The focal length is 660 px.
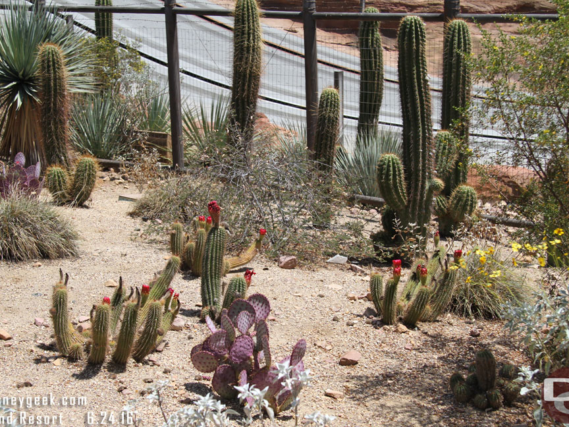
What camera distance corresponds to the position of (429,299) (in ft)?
15.9

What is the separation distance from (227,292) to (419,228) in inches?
108

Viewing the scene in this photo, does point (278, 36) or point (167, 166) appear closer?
point (167, 166)

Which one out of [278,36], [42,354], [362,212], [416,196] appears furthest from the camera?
[278,36]

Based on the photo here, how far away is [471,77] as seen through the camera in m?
7.39

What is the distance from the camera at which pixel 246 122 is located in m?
8.12

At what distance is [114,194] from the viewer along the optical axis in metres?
8.44

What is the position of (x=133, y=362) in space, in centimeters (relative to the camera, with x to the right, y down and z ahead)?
(-91, 90, 396)

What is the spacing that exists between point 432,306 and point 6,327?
3.00 meters

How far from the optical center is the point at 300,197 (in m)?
6.76

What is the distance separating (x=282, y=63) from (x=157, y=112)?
4.10 metres

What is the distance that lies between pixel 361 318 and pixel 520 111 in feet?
6.06

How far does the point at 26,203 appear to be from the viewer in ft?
19.6

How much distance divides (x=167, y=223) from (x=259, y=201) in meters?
1.01

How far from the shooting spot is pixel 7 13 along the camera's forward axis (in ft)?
33.3

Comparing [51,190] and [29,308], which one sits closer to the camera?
[29,308]

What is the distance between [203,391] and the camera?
12.4ft

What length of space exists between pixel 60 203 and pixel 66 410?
4.45 meters

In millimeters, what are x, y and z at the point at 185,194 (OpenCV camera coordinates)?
(-1041, -197, 6919)

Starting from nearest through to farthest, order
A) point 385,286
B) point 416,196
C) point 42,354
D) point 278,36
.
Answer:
point 42,354
point 385,286
point 416,196
point 278,36

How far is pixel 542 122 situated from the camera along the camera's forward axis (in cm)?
419

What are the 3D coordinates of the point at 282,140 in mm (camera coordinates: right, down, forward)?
(-30, -949, 8542)

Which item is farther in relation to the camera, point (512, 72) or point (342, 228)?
point (342, 228)
